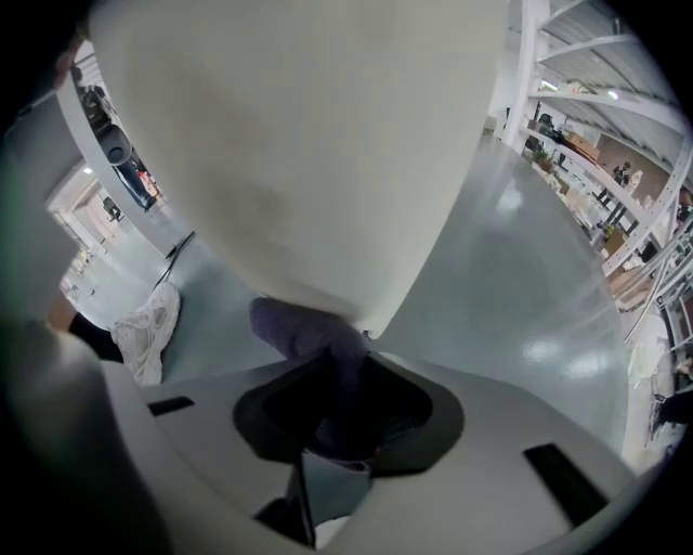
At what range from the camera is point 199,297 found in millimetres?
291

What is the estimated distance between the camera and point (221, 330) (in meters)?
0.247

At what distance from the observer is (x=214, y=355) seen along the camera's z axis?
219 millimetres

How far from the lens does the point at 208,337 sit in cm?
23.7

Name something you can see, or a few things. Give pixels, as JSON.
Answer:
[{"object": "cloth", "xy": [302, 326]}, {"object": "close trash bin", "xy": [314, 140]}]

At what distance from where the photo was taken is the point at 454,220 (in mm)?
395
